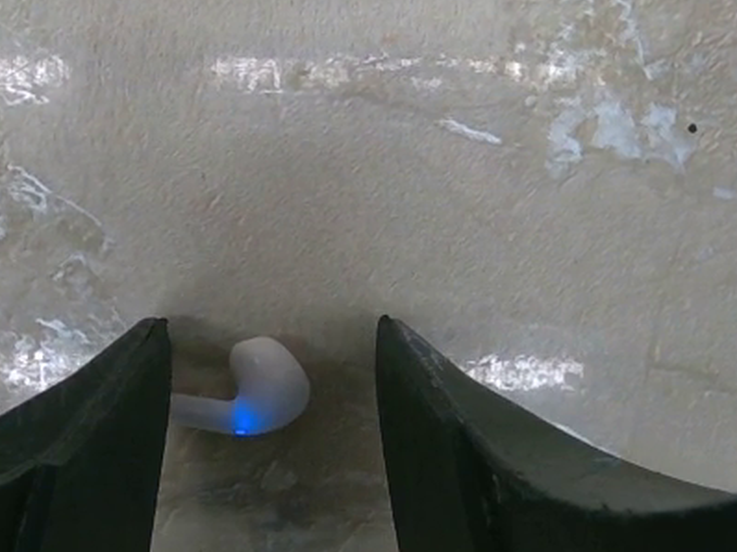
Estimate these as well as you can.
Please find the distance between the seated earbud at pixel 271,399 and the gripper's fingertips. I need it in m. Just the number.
0.013
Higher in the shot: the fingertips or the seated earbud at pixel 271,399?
the fingertips
